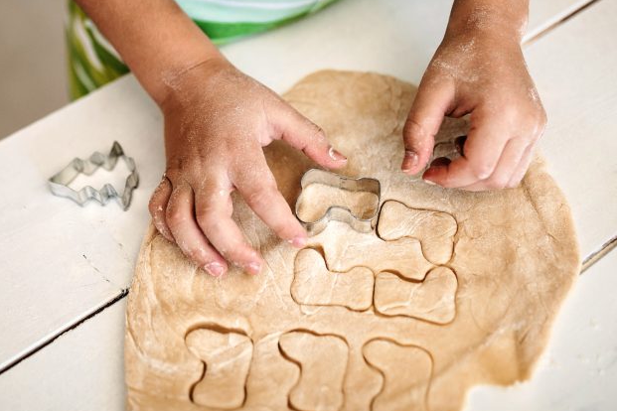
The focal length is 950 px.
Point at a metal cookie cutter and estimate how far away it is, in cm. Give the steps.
Position in the image: (88, 170)
Edges: (50, 184), (137, 174)
Span in pixels = √((137 − 50)² + (184 − 174)²) = 88 px
Physical span ≈ 5.5 cm
Distance from the camera = focal length × physical span ÷ span in pixels = 950 × 5.5 ÷ 88 = 59.4 cm
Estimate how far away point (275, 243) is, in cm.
55.5
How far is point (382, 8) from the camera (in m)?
0.658
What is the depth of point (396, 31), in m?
0.644
